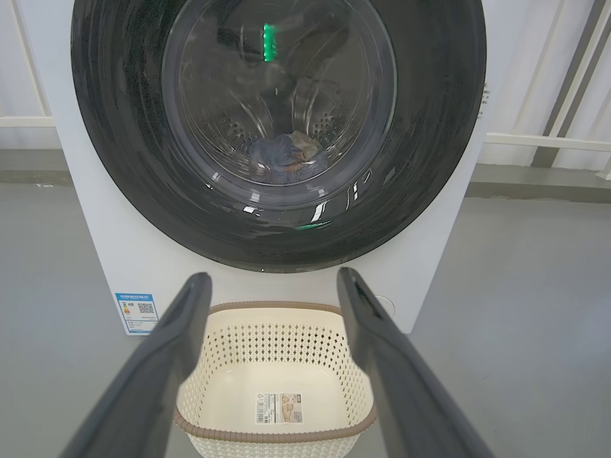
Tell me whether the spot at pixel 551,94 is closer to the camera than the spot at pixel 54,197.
no
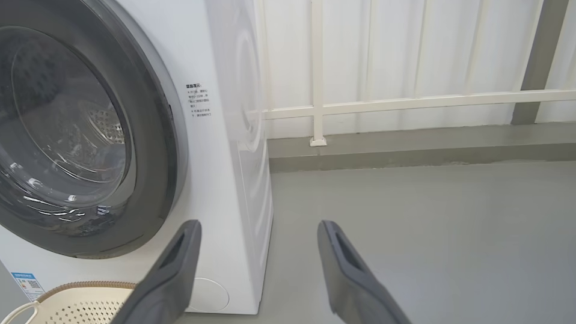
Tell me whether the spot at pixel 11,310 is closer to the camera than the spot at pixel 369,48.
yes
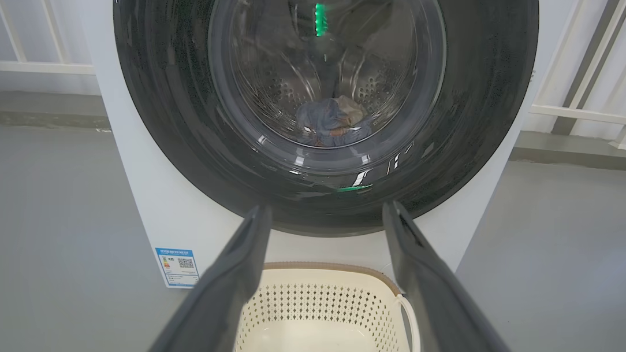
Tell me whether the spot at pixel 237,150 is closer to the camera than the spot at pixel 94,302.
yes
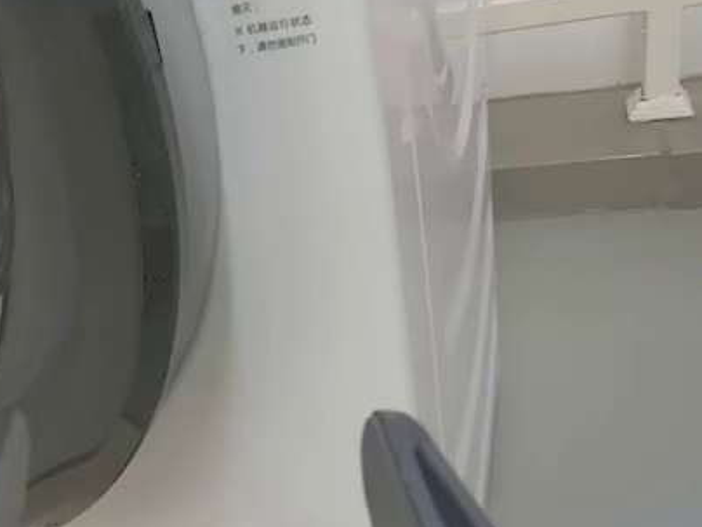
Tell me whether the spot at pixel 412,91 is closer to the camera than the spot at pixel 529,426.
yes
